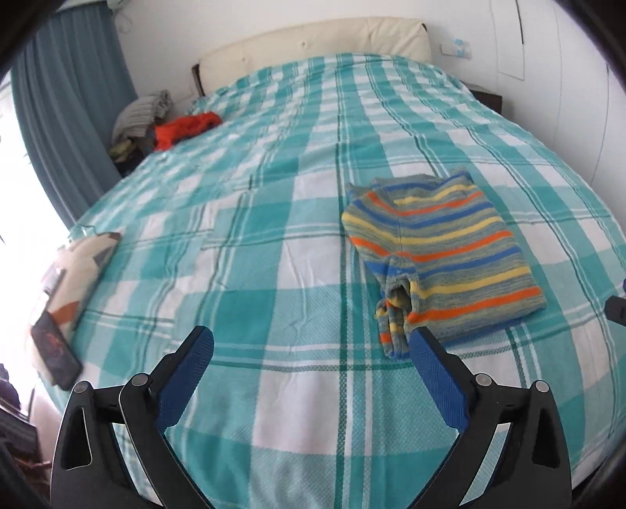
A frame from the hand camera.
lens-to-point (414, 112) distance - 70 cm
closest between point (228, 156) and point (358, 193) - Point (358, 193)
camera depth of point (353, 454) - 15 cm
